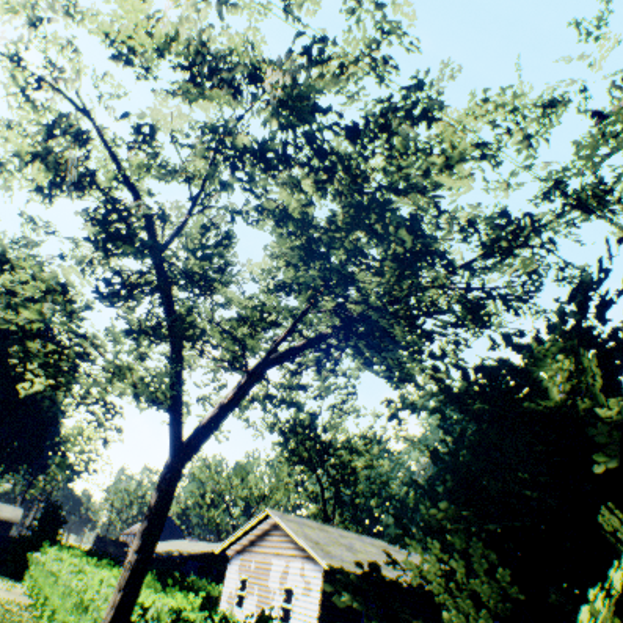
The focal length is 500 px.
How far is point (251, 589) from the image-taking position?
84.8ft

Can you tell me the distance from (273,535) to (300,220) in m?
22.4

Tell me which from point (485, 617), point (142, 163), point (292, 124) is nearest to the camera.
point (485, 617)

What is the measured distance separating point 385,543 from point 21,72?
27737mm

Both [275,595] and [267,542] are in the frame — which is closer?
[275,595]

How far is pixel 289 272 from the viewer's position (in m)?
11.9

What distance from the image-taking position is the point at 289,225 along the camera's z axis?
7094 mm

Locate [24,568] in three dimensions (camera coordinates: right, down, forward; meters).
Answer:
(-19.64, 17.53, 32.86)

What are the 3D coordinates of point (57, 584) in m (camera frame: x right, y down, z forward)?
(-10.16, 10.85, 19.36)

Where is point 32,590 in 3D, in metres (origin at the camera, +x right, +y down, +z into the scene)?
(-14.36, 14.29, 24.78)

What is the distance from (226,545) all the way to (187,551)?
71.2 feet

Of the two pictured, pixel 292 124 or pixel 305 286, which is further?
pixel 305 286

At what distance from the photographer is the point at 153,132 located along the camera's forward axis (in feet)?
27.0

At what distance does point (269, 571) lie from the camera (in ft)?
82.0

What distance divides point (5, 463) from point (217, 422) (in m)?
78.9

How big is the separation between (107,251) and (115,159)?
276 centimetres

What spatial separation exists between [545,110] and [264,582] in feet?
77.4

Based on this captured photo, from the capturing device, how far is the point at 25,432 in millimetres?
64290

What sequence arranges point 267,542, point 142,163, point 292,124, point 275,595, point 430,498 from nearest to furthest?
1. point 430,498
2. point 292,124
3. point 142,163
4. point 275,595
5. point 267,542

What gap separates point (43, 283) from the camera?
9298mm

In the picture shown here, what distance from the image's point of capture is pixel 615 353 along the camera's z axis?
4250 millimetres

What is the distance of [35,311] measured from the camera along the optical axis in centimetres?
925

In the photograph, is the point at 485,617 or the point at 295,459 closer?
the point at 485,617
